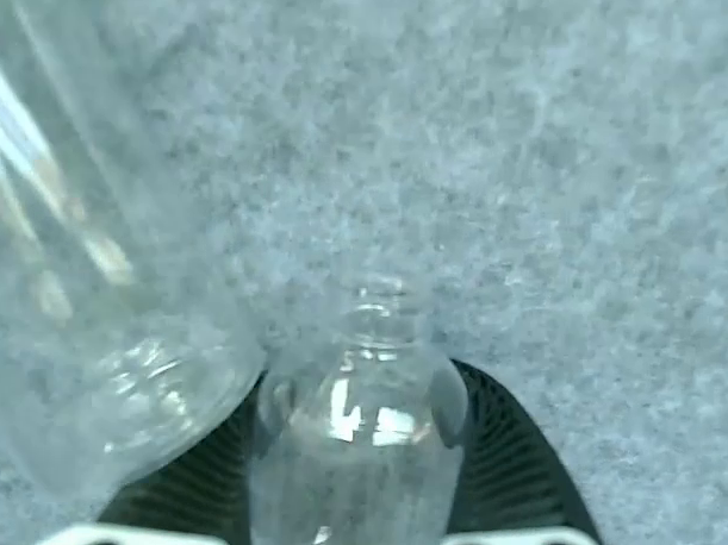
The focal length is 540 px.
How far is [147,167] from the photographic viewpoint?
0.336ft

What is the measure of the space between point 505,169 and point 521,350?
39 mm

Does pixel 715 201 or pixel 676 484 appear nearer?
pixel 715 201

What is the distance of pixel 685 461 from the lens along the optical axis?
0.413ft

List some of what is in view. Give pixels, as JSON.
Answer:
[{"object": "bare bottle", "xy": [361, 465]}]

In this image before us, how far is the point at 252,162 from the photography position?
10.2 centimetres

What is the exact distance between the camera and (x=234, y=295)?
0.364ft

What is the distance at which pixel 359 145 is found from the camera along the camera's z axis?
10.1 centimetres

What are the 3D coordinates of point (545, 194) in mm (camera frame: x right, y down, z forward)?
(35, -15, 105)

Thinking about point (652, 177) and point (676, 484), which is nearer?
point (652, 177)

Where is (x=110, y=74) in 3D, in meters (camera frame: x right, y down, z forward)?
(-0.045, -0.035, 0.097)

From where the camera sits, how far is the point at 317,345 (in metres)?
0.11

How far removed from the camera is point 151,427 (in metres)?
0.11

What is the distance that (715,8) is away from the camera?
0.309 feet

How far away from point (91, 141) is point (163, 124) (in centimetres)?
1.4

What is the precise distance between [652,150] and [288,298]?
7.7cm

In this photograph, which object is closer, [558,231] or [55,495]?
[558,231]

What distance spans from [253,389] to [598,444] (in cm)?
8.0
